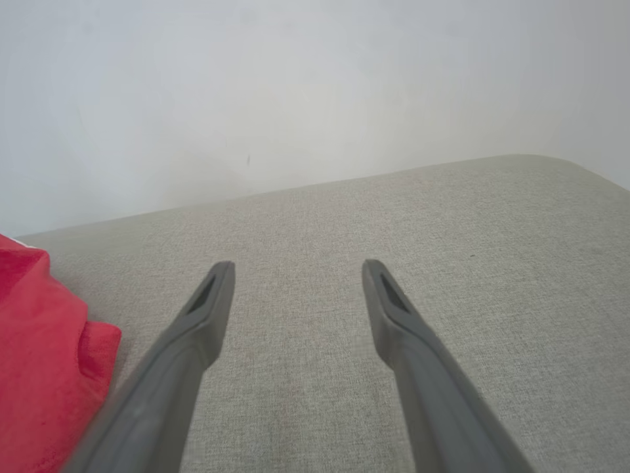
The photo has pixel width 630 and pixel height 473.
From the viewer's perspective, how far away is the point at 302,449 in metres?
0.16

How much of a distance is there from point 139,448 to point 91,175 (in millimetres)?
640

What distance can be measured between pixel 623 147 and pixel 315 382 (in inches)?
27.86

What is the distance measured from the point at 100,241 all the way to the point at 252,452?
0.31 meters

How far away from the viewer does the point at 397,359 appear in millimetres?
80

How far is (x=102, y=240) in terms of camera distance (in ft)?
1.19

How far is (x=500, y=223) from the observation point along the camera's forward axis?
0.930 ft

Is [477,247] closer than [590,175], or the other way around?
[477,247]

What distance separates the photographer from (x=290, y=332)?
0.697 feet

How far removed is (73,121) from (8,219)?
0.27 meters

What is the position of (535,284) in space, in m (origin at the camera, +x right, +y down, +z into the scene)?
(0.152, 0.033, 0.222)

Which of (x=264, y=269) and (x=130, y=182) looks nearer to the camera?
(x=264, y=269)

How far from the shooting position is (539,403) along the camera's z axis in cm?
16.0

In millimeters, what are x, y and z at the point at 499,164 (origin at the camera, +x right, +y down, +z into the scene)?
(233, -91, 406)

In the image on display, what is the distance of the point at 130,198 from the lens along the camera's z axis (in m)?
0.58

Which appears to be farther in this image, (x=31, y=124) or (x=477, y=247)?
(x=31, y=124)

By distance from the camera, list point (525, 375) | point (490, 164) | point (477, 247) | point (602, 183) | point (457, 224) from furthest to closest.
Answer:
point (490, 164), point (602, 183), point (457, 224), point (477, 247), point (525, 375)

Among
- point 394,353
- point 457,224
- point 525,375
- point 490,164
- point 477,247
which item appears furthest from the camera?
point 490,164

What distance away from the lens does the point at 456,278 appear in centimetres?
23.4

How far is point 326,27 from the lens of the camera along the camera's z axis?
0.46m

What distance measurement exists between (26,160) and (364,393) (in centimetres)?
68.4

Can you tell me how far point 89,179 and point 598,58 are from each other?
34.05 inches

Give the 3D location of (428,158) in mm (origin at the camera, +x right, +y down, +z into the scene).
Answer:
(198, -135, 560)
